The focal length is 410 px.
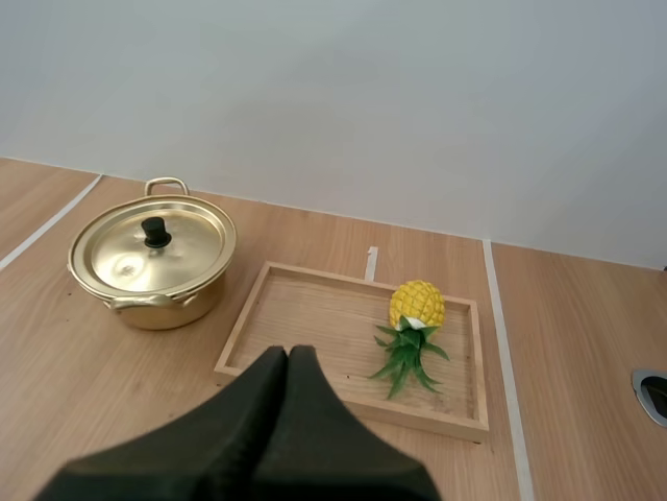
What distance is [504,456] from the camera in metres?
0.369

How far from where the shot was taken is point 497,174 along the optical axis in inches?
20.90

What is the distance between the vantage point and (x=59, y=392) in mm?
381

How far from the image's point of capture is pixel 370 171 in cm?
56.2

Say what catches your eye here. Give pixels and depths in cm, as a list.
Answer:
- black knob (157, 231): 41.8 cm
- pot (167, 305): 37.5 cm
- desk (74, 386): 38.6 cm
- wooden tray (237, 336): 41.6 cm

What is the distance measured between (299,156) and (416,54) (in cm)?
20.1

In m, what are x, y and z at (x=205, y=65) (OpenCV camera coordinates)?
(-0.165, -0.236, 0.501)

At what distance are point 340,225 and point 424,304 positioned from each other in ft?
0.746

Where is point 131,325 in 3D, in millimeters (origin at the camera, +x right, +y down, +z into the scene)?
(-224, 77, 436)

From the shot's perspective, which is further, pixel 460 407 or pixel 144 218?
pixel 144 218

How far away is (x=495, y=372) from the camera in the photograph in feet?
1.426

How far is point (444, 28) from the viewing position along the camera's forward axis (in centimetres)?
43.0

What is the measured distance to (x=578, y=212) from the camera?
1.794 feet

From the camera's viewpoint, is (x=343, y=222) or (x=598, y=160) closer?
(x=598, y=160)

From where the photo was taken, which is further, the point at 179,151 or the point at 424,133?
the point at 179,151

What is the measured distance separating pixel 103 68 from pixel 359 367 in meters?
0.504

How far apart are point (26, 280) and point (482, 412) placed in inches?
20.90

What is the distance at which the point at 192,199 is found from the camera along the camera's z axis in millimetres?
495
